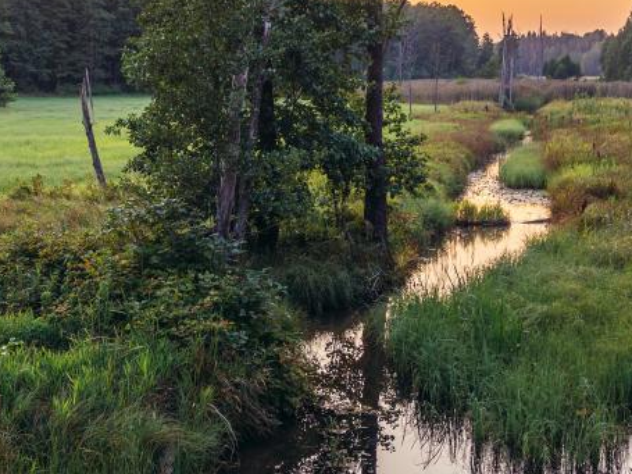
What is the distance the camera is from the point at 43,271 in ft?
36.8

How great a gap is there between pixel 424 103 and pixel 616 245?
206 ft

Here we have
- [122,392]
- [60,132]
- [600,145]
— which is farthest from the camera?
[60,132]

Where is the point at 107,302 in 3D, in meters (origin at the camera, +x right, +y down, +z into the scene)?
(-2.47, 0.78, 10.05)

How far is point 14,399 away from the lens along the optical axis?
313 inches

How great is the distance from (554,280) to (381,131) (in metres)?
5.26

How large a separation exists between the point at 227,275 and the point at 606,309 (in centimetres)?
535

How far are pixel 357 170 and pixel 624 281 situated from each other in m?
5.42

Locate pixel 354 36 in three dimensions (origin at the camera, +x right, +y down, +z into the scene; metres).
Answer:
(0.72, -3.69, 15.61)

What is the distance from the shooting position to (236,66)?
11.8 m

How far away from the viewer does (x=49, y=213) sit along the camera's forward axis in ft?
56.7

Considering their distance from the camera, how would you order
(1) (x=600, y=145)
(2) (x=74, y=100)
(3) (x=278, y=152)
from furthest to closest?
(2) (x=74, y=100), (1) (x=600, y=145), (3) (x=278, y=152)

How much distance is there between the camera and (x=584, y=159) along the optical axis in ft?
95.4

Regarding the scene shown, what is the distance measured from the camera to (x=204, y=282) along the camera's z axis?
10255mm

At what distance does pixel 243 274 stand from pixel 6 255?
3.30 meters

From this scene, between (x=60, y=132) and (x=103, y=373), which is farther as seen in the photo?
(x=60, y=132)

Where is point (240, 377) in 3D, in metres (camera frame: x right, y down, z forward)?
(-0.83, 1.56, 9.35)

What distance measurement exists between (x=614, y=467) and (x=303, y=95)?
345 inches

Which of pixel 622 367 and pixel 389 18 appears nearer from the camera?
pixel 622 367

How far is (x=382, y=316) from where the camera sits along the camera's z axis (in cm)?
1295

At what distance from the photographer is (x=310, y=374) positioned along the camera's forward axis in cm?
1066

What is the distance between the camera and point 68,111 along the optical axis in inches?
2326
